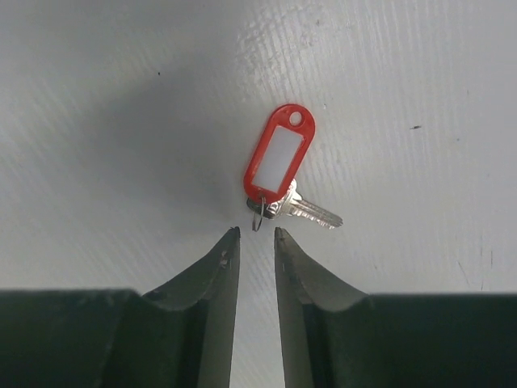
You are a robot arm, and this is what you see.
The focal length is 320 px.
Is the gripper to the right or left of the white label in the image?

left

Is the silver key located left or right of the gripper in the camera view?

right

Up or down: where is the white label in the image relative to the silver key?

up

